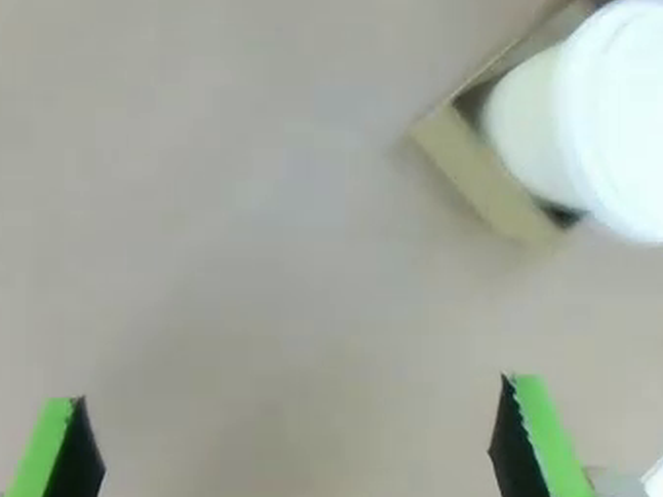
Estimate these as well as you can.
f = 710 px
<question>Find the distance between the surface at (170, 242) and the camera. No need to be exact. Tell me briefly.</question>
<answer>I'd say 387 millimetres.</answer>
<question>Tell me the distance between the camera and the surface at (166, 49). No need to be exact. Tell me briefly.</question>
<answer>The camera is 388 millimetres from the surface at (166, 49).</answer>
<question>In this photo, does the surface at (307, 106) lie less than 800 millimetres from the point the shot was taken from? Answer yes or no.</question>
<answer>Yes</answer>
